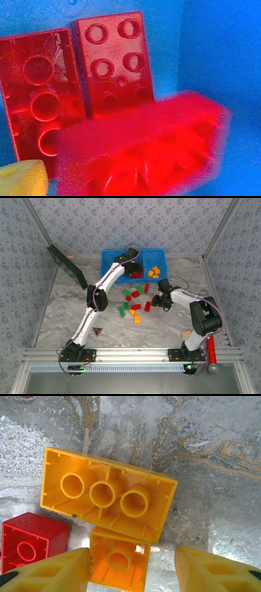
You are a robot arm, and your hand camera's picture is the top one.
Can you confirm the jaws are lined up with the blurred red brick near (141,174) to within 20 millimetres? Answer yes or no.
Yes
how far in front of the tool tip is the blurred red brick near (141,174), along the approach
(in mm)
Approximately 8 millimetres
